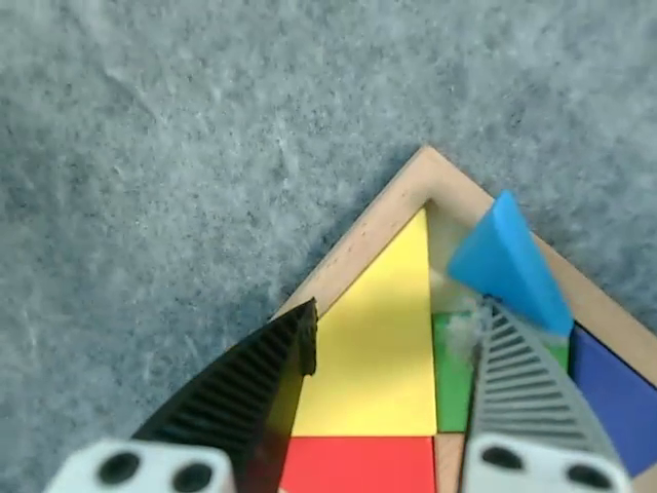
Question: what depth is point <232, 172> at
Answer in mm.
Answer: 128 mm

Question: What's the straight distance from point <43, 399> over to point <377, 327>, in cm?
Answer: 12.1 cm

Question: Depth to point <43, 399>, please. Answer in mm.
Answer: 161 mm

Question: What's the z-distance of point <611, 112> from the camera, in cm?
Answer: 11.3 cm

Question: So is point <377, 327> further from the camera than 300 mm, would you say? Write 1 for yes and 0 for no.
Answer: 0

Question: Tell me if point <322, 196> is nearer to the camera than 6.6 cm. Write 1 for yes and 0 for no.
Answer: 0

